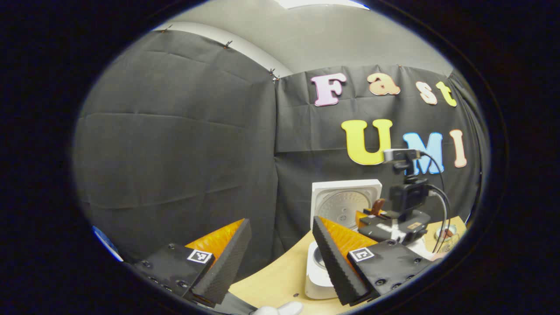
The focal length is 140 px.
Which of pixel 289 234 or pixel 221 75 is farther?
pixel 289 234

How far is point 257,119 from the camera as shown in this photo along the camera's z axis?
40.13 inches

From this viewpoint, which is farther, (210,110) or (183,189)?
(210,110)

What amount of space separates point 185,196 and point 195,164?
0.190 m

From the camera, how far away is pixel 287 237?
40.61 inches

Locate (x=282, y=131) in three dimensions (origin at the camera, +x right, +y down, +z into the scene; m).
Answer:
(0.020, -0.266, 1.154)

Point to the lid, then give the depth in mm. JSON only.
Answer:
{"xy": [345, 198], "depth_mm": 441}

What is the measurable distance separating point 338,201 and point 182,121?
79.0 centimetres

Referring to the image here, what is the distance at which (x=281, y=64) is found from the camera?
243.4cm

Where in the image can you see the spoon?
(378, 205)

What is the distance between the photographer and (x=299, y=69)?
8.501 ft

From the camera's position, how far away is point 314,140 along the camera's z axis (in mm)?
1017

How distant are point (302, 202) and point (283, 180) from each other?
0.818 feet

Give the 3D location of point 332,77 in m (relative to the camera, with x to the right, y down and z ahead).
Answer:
(0.459, -0.815, 0.968)

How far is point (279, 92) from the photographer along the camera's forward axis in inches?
48.05

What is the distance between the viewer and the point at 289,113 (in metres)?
1.143

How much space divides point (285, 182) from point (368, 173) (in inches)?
25.03

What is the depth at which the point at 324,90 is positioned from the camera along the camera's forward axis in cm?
100.5

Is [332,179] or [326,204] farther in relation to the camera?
[332,179]

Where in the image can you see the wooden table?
(275,275)
